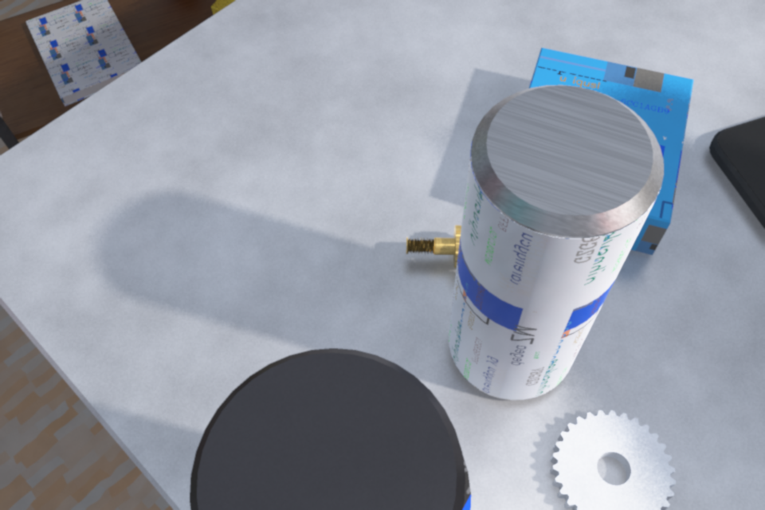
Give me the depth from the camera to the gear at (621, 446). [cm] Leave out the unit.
29
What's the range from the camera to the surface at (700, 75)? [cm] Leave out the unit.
39
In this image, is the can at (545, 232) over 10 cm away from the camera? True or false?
True
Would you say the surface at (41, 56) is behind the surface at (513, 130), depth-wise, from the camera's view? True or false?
True
